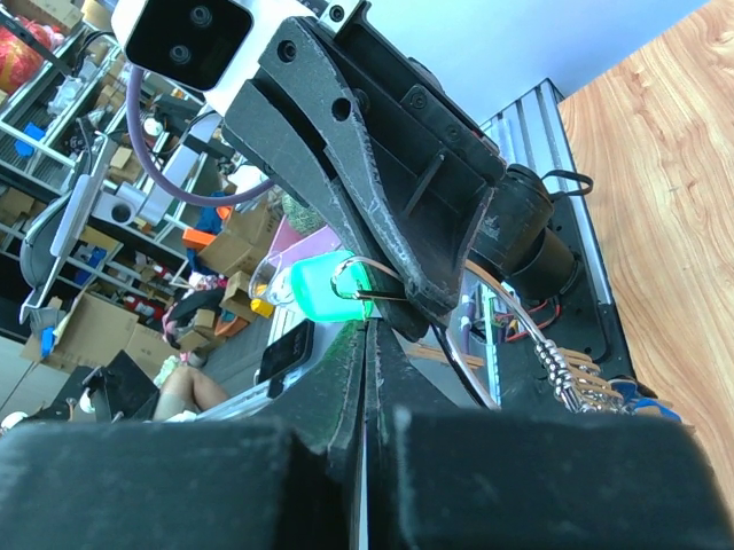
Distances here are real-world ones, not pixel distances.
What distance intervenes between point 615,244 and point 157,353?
12.763 ft

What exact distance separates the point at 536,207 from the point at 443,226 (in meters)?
0.235

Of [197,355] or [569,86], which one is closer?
[569,86]

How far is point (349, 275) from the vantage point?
15.7 cm

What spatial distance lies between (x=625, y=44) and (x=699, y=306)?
0.387 m

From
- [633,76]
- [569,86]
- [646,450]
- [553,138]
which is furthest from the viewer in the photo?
[569,86]

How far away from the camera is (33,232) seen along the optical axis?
18.66 inches

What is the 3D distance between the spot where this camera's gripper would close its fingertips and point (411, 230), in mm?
37

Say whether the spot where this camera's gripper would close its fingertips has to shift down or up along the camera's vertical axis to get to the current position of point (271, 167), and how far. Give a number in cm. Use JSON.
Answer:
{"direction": "up", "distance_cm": 5.7}

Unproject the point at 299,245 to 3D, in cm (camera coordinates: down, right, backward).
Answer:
(-4.7, -10.9, -79.9)

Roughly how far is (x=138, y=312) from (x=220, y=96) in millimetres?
4521

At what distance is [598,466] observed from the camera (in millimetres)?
32

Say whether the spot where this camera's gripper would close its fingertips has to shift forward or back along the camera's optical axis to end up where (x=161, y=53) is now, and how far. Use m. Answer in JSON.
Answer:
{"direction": "forward", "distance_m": 0.046}

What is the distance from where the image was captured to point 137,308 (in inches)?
168.81

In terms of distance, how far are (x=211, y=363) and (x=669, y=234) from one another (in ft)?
10.685

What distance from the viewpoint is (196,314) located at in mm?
3406

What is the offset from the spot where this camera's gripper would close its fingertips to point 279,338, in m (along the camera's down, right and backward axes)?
(0.090, -0.142, -0.682)

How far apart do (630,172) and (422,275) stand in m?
0.426

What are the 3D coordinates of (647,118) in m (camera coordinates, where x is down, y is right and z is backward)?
(-0.157, 0.281, -0.488)

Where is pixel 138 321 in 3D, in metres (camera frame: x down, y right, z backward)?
(0.367, -1.805, -3.870)

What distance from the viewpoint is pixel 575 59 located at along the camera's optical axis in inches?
24.31

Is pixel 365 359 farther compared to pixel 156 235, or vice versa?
pixel 156 235

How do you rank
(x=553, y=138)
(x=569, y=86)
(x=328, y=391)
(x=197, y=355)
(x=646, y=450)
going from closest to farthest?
1. (x=646, y=450)
2. (x=328, y=391)
3. (x=553, y=138)
4. (x=569, y=86)
5. (x=197, y=355)

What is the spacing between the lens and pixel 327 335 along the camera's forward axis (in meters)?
0.751

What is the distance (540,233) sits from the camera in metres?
0.422

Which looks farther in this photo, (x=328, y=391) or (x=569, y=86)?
(x=569, y=86)

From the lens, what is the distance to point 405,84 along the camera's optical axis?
19.1 cm
